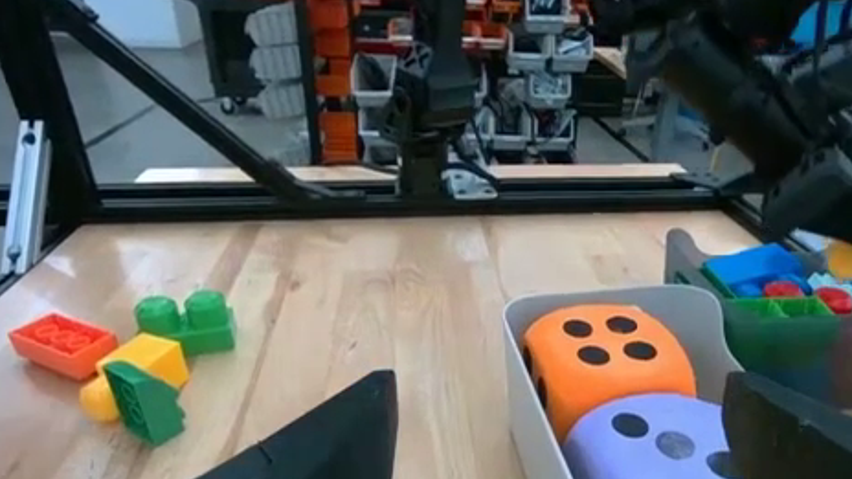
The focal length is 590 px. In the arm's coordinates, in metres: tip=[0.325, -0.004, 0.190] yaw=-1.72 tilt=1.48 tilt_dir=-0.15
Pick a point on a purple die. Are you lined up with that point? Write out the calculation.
Purple die: at (663, 457)
Going straight down, the gripper lands: below the picture
Gap right in the picture ≈ 0.055 m
Gap up in the picture ≈ 0.100 m
Picture right, in the arm's axes = (cos(yaw), sin(yaw)) = (cos(-1.72), sin(-1.72)) = (-0.149, -0.989)
Picture up, in the arm's axes = (-sin(yaw), cos(yaw)) = (0.989, -0.149)
Move = gap right × picture right + gap up × picture up = 0.055 × (-0.149, -0.989) + 0.100 × (0.989, -0.149) = (0.091, -0.069) m
Target = tip + move = (0.325, -0.004) + (0.091, -0.069) = (0.416, -0.073) m
Length of the move = √(0.091² + (-0.069)²) = 0.114 m
Lined up (within 0.02 m)? 0.114 ≥ 0.02, so no
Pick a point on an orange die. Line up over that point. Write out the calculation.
Orange die: at (606, 358)
Going straight down, the gripper lands: below the picture
Gap right in the picture ≈ 0.040 m
Gap up in the picture ≈ 0.169 m
Picture right, in the arm's axes = (cos(yaw), sin(yaw)) = (cos(-1.72), sin(-1.72)) = (-0.149, -0.989)
Picture up, in the arm's axes = (-sin(yaw), cos(yaw)) = (0.989, -0.149)
Move = gap right × picture right + gap up × picture up = 0.040 × (-0.149, -0.989) + 0.169 × (0.989, -0.149) = (0.161, -0.065) m
Target = tip + move = (0.325, -0.004) + (0.161, -0.065) = (0.486, -0.069) m
Length of the move = √(0.161² + (-0.065)²) = 0.174 m
Lined up before the move (within 0.02 m)? 0.174 ≥ 0.02, so no
